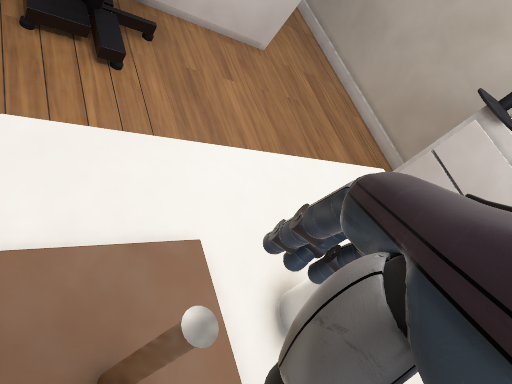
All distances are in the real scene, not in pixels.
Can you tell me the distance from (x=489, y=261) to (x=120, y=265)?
1.101 feet

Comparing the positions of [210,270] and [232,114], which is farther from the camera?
[232,114]

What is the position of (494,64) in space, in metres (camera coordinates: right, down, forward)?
(1.543, -0.825, 2.371)

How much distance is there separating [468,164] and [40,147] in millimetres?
1834

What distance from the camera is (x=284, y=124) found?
224.1 centimetres

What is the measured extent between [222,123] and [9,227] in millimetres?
1602

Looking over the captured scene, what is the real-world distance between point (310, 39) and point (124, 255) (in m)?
3.416

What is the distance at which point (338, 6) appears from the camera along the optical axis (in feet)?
10.936

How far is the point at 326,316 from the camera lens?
0.077 m

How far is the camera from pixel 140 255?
1.187 ft

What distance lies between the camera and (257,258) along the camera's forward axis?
47.1 centimetres

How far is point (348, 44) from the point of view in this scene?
3236mm

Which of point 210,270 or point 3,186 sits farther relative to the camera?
point 210,270

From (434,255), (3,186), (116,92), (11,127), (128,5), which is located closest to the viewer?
(434,255)

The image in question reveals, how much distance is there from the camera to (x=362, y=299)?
0.073 m

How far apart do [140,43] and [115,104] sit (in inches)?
19.79

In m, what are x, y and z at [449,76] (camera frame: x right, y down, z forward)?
(1.362, -0.813, 2.579)

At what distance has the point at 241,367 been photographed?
376 millimetres

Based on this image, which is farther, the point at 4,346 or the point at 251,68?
the point at 251,68

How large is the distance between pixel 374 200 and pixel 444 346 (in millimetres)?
45

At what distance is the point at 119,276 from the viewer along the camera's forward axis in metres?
0.338

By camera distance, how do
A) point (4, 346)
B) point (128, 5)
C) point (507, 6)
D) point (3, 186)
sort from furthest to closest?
point (507, 6) > point (128, 5) > point (3, 186) > point (4, 346)

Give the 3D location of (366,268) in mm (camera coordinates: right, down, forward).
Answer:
(23, 16, 76)
